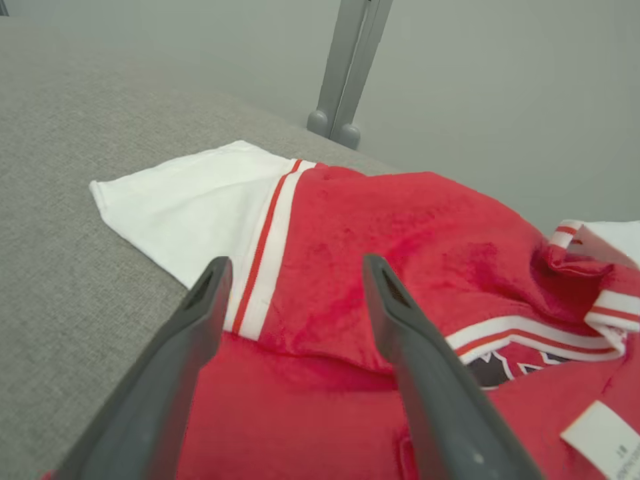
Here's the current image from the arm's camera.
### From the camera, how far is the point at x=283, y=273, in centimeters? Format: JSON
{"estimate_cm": 15.8}

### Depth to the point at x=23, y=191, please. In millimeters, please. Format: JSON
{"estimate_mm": 175}

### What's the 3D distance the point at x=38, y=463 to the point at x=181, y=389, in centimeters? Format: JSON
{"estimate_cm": 9.7}

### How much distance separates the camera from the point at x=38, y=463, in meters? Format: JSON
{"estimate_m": 0.106}

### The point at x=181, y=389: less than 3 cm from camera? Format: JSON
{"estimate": false}

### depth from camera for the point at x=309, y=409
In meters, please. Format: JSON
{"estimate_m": 0.137}

